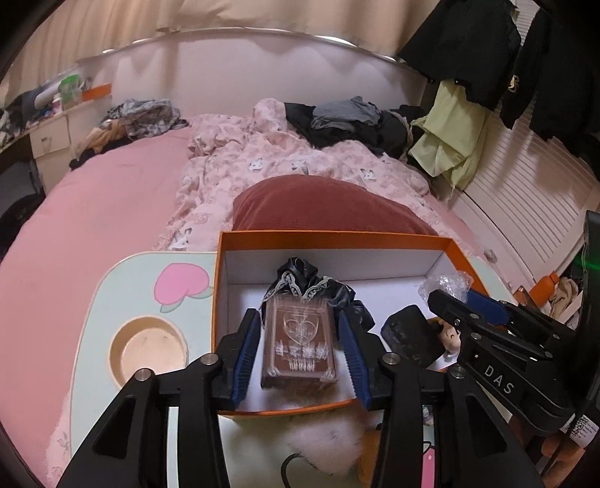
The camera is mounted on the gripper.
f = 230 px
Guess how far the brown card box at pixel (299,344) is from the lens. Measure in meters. ~0.11 m
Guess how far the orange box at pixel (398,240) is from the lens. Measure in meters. ~0.20 m
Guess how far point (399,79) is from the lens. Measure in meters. ~0.94 m
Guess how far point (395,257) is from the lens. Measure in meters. ~0.22 m
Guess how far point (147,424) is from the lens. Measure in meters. ~0.04 m
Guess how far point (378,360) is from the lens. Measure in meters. ~0.07 m
